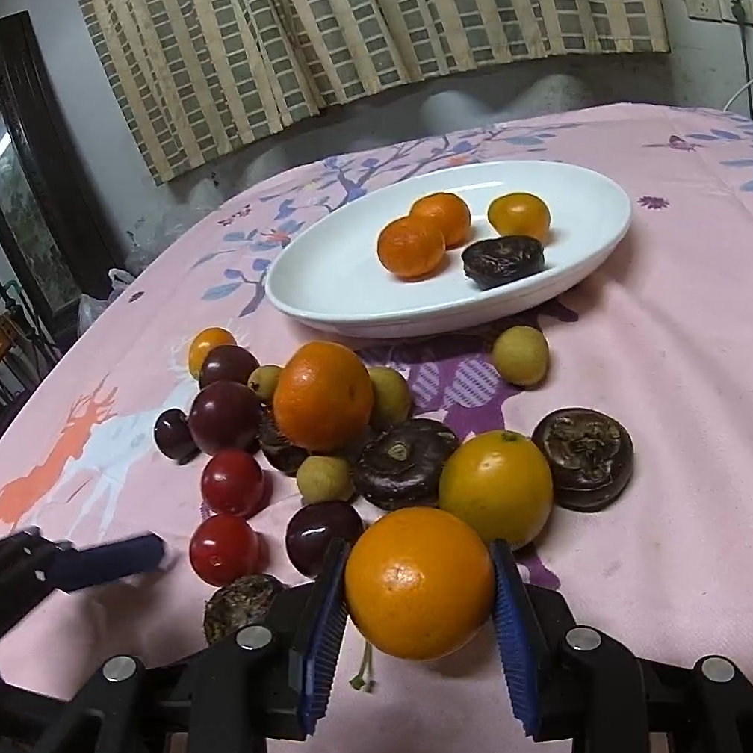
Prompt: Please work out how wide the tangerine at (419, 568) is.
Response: 3.4 centimetres

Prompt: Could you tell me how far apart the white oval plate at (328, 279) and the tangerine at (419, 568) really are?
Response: 28.7 centimetres

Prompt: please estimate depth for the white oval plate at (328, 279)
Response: 33.3 centimetres

